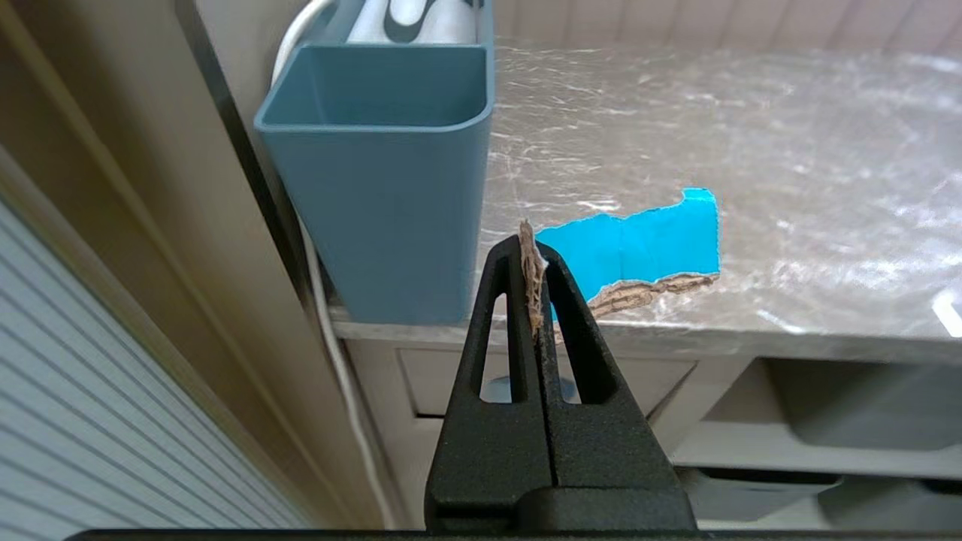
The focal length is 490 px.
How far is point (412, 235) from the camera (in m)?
0.277
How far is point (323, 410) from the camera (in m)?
0.475
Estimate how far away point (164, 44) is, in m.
0.194
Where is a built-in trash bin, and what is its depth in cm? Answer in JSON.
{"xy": [412, 92], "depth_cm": 29.5}
